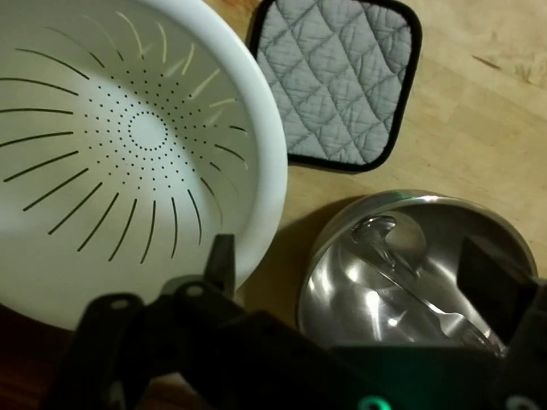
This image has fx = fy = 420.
- how far between the white colander at x=149, y=131 and the spot at pixel x=5, y=247
Not visible? Then just say 'NOT_FOUND'.
- Around 6.6 inches.
- What's the camera's distance to the spot at pixel x=441, y=101?
- Around 16.9 inches.
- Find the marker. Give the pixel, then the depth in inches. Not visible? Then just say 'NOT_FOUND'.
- NOT_FOUND
